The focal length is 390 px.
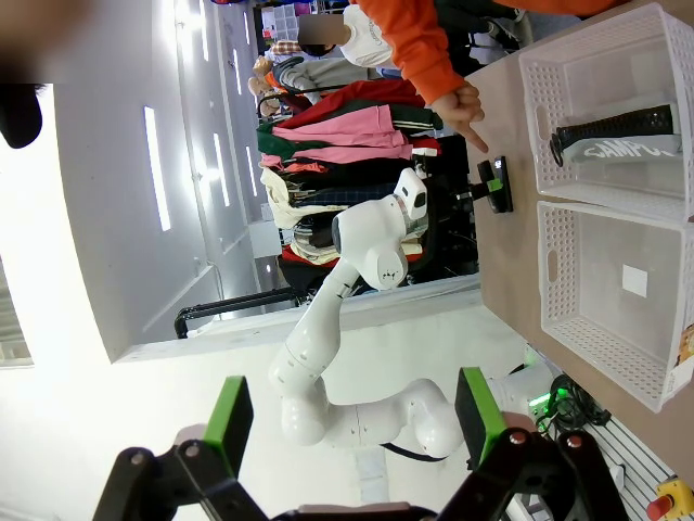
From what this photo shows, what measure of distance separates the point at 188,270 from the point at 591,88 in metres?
3.546

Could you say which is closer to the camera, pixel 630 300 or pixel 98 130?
pixel 630 300

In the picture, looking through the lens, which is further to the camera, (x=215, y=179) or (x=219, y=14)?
(x=219, y=14)

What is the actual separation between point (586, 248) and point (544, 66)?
287 millimetres

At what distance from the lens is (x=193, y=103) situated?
4252 millimetres

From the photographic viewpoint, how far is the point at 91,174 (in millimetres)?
2029

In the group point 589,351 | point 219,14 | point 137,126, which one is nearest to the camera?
point 589,351

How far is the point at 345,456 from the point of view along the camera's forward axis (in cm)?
213.3

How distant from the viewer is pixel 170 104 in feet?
11.535

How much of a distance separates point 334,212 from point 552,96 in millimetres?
1533

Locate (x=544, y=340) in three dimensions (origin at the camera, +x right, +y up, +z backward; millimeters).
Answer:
(394, -150, -719)

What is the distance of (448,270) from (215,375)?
5.318 ft

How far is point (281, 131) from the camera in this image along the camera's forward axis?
183.5 centimetres

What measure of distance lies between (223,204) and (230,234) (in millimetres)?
420

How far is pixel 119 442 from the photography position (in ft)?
6.846

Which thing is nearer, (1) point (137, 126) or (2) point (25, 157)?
(2) point (25, 157)

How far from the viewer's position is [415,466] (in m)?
2.076

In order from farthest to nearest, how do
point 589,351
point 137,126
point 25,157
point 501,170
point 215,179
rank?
point 215,179, point 137,126, point 25,157, point 501,170, point 589,351

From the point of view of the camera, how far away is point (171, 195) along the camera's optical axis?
3337mm

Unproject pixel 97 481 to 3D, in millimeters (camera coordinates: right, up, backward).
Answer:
(-1871, -1593, -2171)

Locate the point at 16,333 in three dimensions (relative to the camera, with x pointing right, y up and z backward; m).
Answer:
(-2.472, -0.503, -2.137)

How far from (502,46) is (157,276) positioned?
9.218 ft

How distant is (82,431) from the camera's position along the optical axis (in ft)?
6.770
